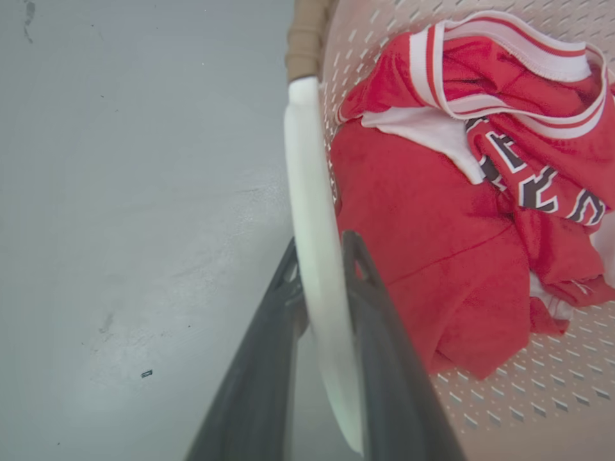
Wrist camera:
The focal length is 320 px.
the spot at x=266, y=168 or the spot at x=519, y=105 farther away = spot at x=266, y=168
depth at the spot at x=7, y=226 (millimeters) = 276
the spot at x=131, y=40 distance from viewpoint (millimeters) = 269
farther target (the spot at x=99, y=61, the spot at x=585, y=303) = spot at x=99, y=61
